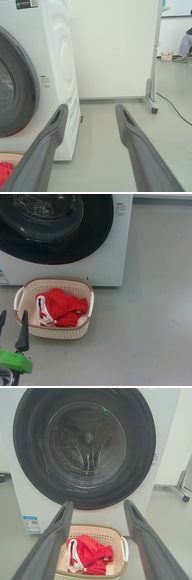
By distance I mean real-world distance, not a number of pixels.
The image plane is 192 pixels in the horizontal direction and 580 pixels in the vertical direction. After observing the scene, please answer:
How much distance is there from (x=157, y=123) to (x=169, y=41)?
2.322 m

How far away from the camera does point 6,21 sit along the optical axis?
0.363m

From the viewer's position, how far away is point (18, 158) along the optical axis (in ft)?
1.761

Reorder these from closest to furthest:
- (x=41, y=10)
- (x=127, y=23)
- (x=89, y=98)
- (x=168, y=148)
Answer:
(x=41, y=10) < (x=168, y=148) < (x=127, y=23) < (x=89, y=98)

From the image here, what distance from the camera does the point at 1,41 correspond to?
1.200 ft

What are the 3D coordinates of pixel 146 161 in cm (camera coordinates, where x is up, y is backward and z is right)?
(-3.1, -6.4, 2.4)

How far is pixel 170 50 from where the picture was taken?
2.647m

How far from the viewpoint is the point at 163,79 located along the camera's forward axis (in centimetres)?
160.7

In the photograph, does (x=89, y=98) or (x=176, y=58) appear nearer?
(x=89, y=98)

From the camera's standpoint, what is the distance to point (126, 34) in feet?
3.014

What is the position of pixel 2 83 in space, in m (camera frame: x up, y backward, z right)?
(0.050, -0.488, -0.369)

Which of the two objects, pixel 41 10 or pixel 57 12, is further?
pixel 57 12

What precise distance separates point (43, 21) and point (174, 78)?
5.315ft

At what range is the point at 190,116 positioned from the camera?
36.33 inches

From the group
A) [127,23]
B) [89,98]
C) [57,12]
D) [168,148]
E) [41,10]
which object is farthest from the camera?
[89,98]

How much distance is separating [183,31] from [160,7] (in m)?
2.146

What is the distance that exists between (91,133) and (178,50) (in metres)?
2.675

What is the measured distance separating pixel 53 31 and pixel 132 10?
2.165ft

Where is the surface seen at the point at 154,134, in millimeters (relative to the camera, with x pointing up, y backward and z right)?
(-223, -794, 342)

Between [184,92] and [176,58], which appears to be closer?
[184,92]

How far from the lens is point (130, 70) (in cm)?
102.5

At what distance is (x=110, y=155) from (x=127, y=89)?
1.917 ft

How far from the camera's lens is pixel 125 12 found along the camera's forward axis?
86.2 cm
